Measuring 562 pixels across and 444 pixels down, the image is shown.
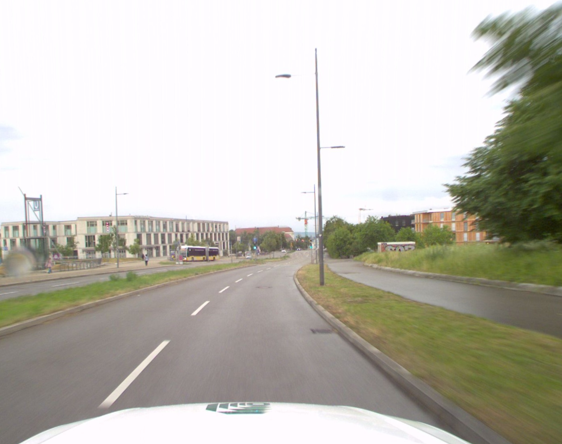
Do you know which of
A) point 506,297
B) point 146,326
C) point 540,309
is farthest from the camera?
point 506,297

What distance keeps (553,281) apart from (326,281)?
956 centimetres

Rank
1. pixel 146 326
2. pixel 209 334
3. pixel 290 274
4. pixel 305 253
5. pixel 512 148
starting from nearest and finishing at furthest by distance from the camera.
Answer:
1. pixel 512 148
2. pixel 209 334
3. pixel 146 326
4. pixel 290 274
5. pixel 305 253

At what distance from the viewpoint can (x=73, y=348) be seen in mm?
6009

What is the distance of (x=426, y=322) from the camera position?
7.93 metres

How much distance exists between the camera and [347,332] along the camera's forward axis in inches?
287

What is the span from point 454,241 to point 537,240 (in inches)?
193

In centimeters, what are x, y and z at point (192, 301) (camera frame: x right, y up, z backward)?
(-305, -265, -1277)

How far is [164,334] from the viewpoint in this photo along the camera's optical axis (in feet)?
24.0

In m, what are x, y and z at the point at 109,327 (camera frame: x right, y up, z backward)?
(-3.70, -2.23, -7.80)

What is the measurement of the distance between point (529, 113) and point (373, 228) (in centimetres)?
6735

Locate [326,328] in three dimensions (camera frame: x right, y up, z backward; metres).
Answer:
(0.88, -2.22, -8.19)

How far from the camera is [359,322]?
8.15 m

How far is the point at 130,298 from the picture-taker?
13.4 metres

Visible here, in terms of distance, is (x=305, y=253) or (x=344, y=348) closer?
(x=344, y=348)

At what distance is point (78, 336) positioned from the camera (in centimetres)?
684

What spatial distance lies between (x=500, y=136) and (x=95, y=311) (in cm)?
1009

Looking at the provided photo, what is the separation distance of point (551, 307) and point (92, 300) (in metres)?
12.1

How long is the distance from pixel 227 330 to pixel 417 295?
701 centimetres

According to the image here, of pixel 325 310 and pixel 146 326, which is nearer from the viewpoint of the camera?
pixel 146 326

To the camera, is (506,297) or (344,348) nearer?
(344,348)

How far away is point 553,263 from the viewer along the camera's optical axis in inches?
506

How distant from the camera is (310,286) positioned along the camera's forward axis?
1704 cm
